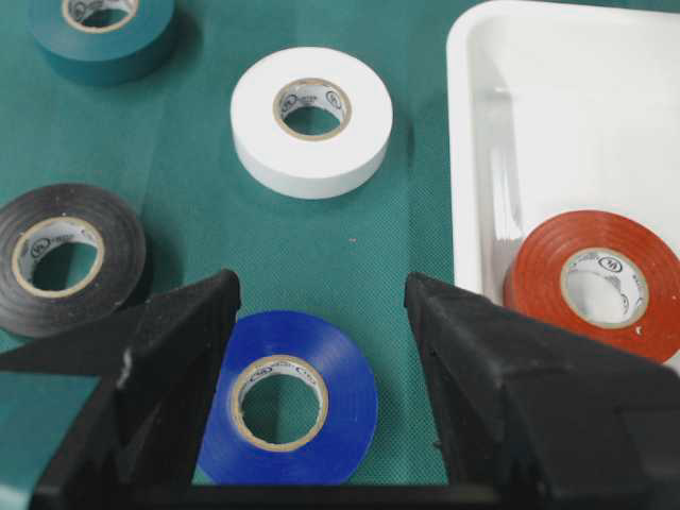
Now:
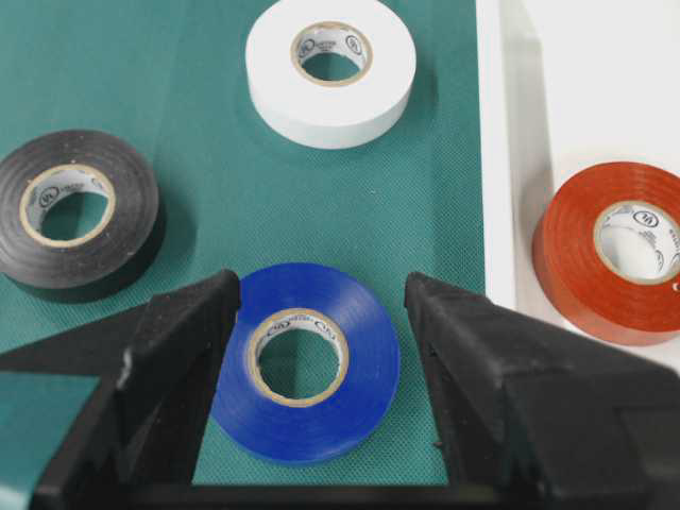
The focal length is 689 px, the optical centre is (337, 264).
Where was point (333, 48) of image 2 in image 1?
[314, 102]
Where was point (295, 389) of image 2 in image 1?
[277, 434]
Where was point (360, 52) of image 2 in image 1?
[340, 106]
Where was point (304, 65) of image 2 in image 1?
[286, 119]
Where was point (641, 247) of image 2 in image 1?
[607, 291]
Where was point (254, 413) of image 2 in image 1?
[237, 458]
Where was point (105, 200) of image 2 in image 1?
[95, 251]
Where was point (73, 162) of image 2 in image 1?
[64, 214]
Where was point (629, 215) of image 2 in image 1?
[595, 260]
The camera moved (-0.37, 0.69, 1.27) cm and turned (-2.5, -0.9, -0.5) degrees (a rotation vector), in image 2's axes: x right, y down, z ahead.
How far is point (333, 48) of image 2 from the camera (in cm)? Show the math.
Same point in image 1: (314, 102)
Lens distortion: small
With the camera's turn undone = (314, 102) rotated by (2.5, 0.9, 0.5) degrees = (326, 70)
Shift in y = 70 - 48 = 22 px
Pixels from centre = 70 - 264 = -194 px
Depth = (focal length * move down - pixels from centre * move ahead) / shift = (689 * 0.69 - (-194) * 1.27) / 22 = (475.41 - (-246.38)) / 22 = 721.79 / 22 = 32.8 cm
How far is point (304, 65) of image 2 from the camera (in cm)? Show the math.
Same point in image 1: (286, 119)
Lens distortion: small
With the camera's turn undone = (286, 119) rotated by (2.5, 0.9, 0.5) degrees = (298, 87)
Shift in y = 87 - 65 = 22 px
Pixels from centre = 87 - 264 = -177 px
Depth = (focal length * move down - pixels from centre * move ahead) / shift = (689 * 0.69 - (-177) * 1.27) / 22 = (475.41 - (-224.79)) / 22 = 700.2 / 22 = 31.8 cm
